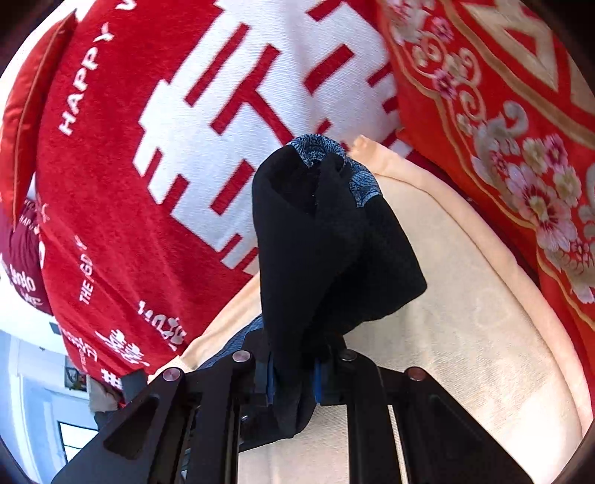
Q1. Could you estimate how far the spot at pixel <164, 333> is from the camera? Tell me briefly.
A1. Somewhere near 423mm.

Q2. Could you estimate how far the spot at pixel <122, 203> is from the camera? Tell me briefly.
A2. Somewhere near 276mm.

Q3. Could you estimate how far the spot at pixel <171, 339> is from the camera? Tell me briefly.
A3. Somewhere near 437mm.

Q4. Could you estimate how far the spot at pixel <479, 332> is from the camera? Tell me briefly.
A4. Somewhere near 139mm.

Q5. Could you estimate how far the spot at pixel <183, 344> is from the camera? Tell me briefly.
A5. Somewhere near 455mm.

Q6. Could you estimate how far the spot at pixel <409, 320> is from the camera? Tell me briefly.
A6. Somewhere near 191mm.

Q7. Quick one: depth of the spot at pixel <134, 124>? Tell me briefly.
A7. Roughly 215mm.

